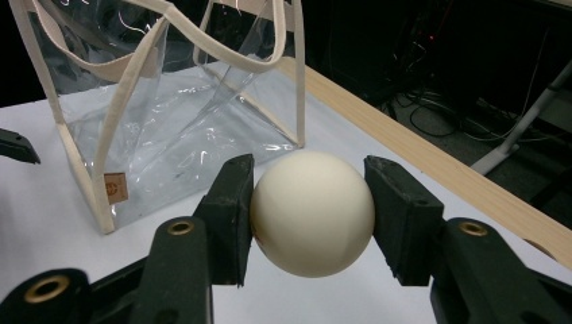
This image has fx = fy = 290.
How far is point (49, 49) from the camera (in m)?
0.307
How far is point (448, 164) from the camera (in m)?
0.427
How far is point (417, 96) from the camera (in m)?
1.792
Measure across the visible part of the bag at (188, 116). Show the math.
Physical span ≈ 31.7 cm
Edges: (54, 116), (302, 116)
Apparent span = 302 − 54 = 248 px
